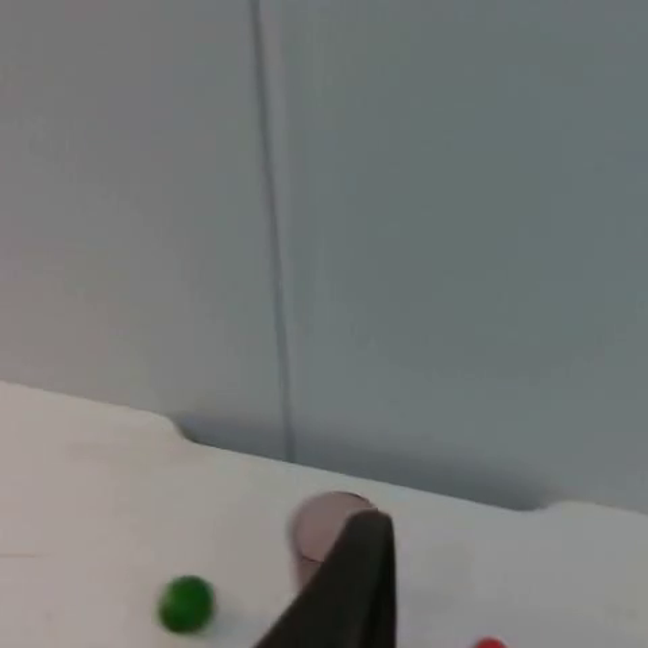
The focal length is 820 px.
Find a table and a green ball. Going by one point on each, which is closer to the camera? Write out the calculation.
Table: pixel (81, 474), depth ≈ 79.8 cm
Green ball: pixel (186, 602), depth ≈ 64.4 cm
Comparison: 64.4 < 79.8
Closer to the camera: green ball
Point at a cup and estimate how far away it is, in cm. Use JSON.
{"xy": [323, 531], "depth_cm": 66.0}
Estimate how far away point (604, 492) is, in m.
0.78
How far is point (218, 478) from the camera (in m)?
0.80
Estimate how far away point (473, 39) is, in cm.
54.7
